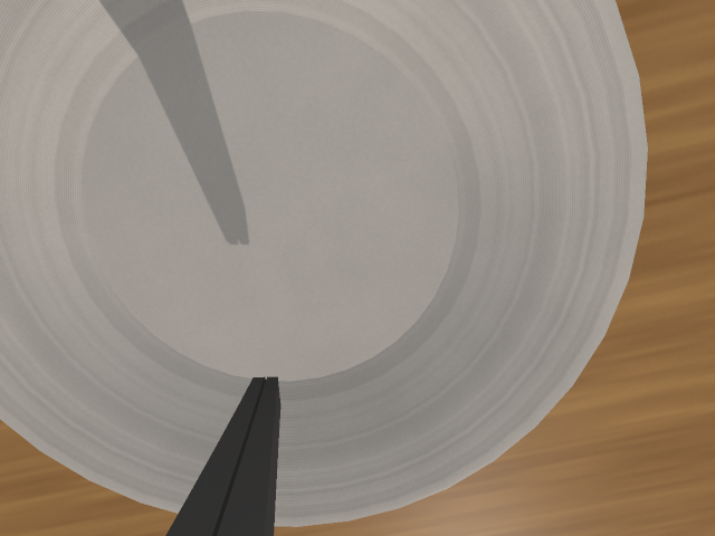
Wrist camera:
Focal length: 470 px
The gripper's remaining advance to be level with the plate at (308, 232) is 0.021 meters.
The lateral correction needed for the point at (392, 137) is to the right.
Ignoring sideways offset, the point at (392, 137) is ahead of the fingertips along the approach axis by 0.021 meters.
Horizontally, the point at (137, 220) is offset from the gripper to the left.
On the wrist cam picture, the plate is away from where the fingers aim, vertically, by 0.031 meters up.
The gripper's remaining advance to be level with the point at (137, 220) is 0.022 meters.
